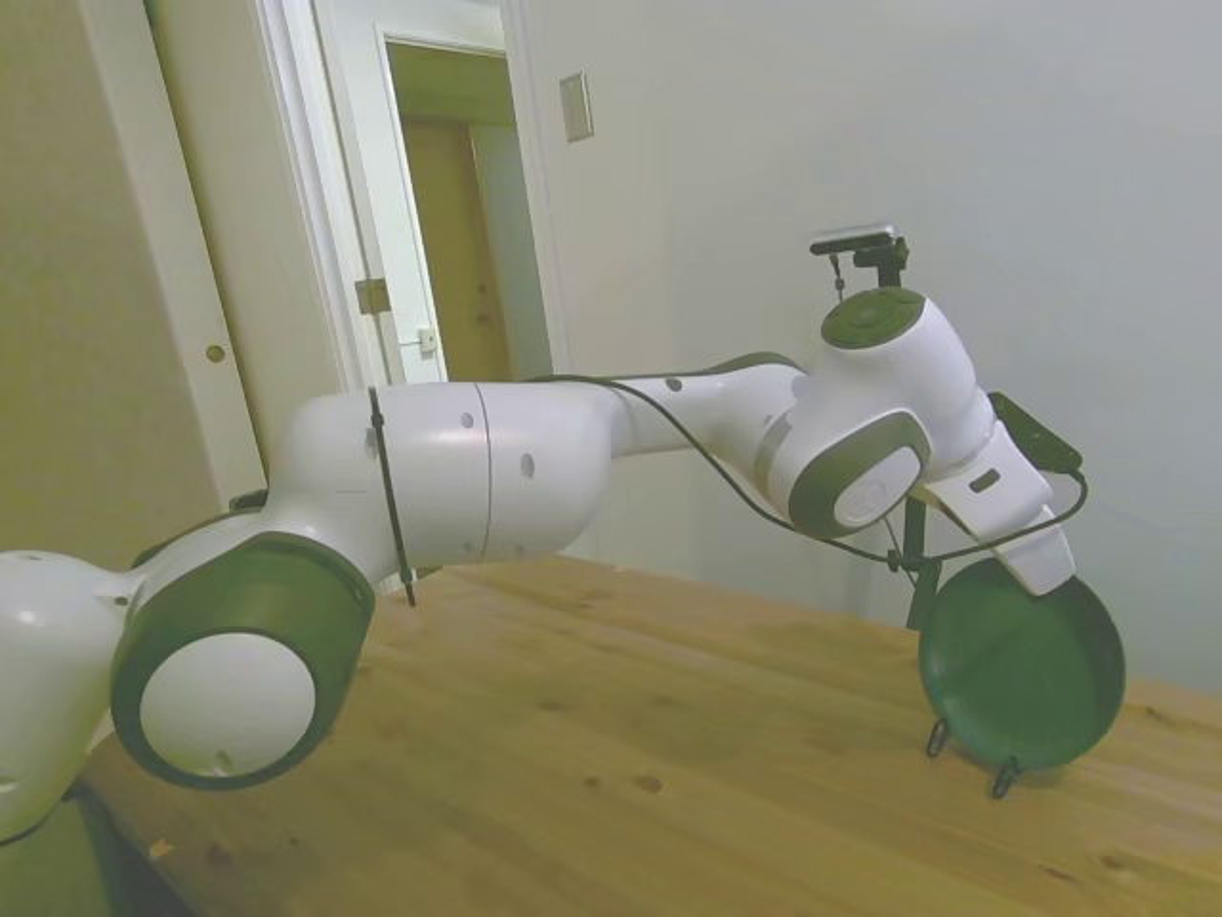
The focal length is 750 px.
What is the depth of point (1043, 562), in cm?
55.0
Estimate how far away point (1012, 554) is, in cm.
54.6
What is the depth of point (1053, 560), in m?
0.551
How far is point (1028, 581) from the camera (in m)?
0.558
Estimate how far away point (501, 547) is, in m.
0.431
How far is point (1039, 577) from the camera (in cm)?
55.8
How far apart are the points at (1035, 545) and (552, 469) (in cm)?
36.3
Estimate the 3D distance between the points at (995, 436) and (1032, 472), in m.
0.036
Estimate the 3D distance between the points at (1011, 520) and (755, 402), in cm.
19.8
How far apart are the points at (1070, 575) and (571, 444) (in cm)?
39.8
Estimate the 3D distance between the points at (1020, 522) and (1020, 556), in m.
0.029
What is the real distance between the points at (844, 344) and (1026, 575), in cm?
22.7
